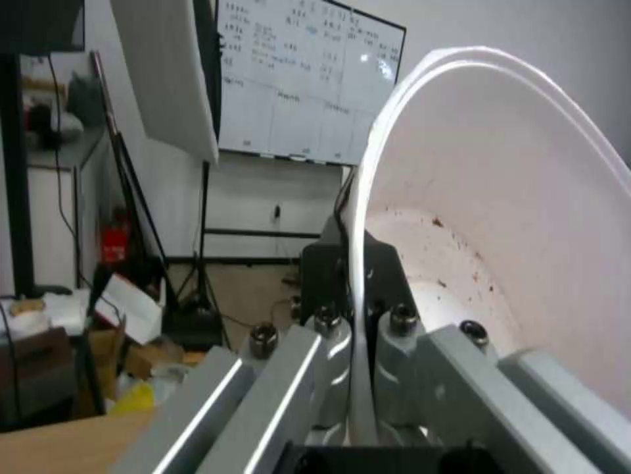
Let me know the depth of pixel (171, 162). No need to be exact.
Roughly 2.60 meters.
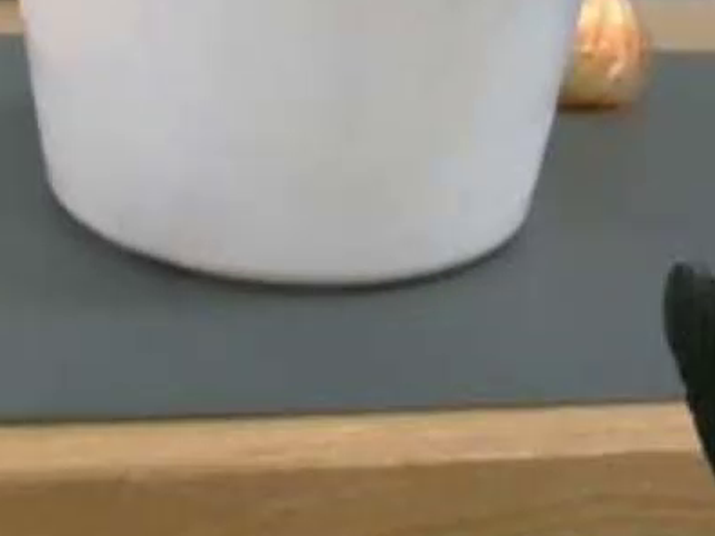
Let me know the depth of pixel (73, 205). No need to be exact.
Roughly 0.31 meters.
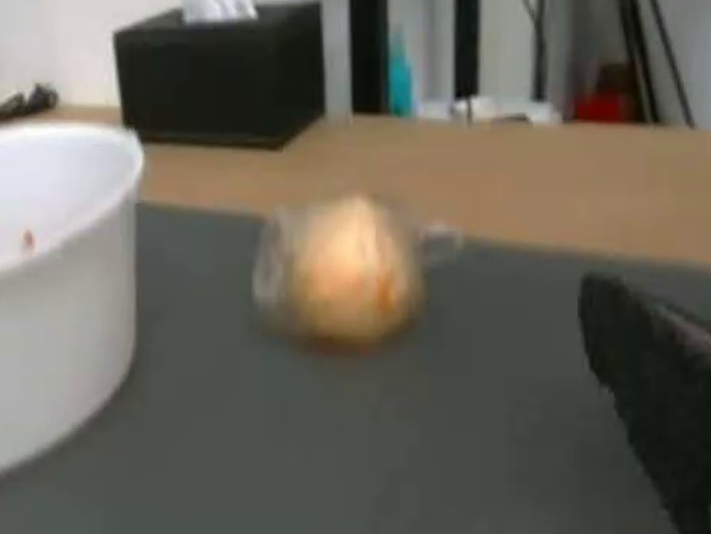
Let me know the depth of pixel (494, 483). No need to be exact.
Roughly 0.35 meters.
